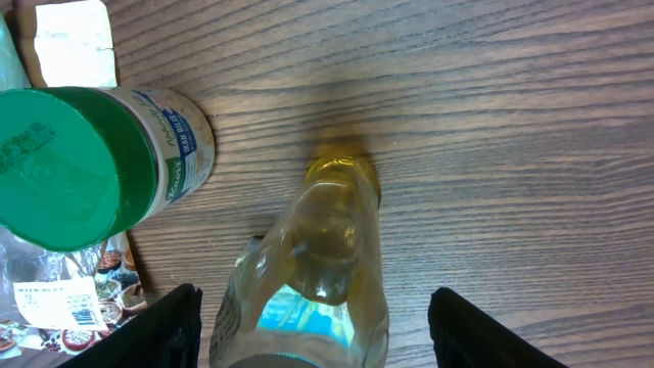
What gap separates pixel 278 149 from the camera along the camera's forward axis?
199 mm

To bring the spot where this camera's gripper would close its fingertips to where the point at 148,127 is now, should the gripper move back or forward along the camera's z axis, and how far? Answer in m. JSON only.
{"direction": "forward", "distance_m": 0.050}

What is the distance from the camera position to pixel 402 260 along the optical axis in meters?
0.207

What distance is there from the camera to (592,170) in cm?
17.8

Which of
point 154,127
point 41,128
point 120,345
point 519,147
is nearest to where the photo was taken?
point 120,345

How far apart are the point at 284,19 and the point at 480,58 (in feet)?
0.348

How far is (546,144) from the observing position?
0.583 feet

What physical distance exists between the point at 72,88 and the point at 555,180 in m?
0.238

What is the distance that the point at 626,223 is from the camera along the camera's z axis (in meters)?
0.182

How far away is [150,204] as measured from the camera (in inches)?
5.84

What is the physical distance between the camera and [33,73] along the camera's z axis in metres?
0.204

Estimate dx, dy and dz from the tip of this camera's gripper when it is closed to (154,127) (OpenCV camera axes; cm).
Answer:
(-7.6, -6.0, 5.3)

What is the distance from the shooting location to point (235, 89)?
19.3 cm

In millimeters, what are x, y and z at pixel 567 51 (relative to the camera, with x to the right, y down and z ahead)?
(123, -66, 165)

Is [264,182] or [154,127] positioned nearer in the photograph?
[154,127]

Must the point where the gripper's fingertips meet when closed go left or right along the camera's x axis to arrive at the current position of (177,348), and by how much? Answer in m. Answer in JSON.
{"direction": "left", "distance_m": 0.036}

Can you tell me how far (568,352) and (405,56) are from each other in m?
0.209

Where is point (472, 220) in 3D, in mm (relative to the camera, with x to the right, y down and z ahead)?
(87, 22, 194)

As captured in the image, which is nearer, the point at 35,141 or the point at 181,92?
the point at 35,141

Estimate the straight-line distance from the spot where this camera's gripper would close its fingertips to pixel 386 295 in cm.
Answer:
13.2

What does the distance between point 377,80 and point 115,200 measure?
5.41 inches

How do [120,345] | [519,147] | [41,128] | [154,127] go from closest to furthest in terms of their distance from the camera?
[120,345] → [41,128] → [154,127] → [519,147]

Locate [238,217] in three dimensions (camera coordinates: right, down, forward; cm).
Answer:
(-5.5, 2.2, 21.5)

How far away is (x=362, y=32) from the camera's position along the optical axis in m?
0.176

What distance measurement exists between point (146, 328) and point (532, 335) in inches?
9.03

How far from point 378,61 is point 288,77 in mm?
50

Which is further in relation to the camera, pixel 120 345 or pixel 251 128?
pixel 251 128
